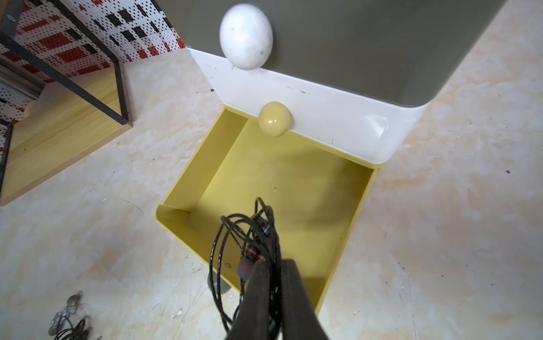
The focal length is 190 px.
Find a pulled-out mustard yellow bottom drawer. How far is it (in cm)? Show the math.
Position in the image: (314, 187)
Opposite edges: (186, 168), (346, 239)
Size in the image = √((346 − 186)² + (239 − 168)²) = 175 px
Real size ≈ 20.8 cm
Depth = focal length × real size ÷ size in the image = 190 × 20.8 ÷ 175 = 22.6 cm
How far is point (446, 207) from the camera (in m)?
0.209
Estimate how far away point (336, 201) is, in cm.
23.2
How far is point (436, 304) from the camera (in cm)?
18.3
